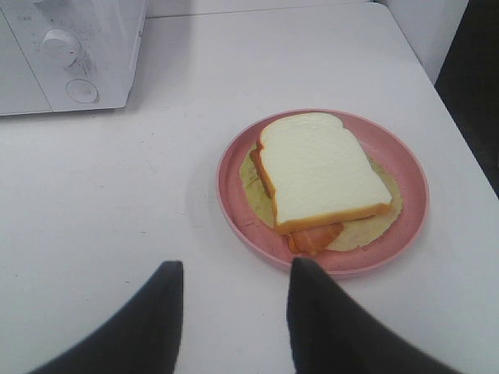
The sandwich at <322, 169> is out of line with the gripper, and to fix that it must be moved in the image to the left.
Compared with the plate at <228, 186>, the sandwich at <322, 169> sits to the right in the photo.
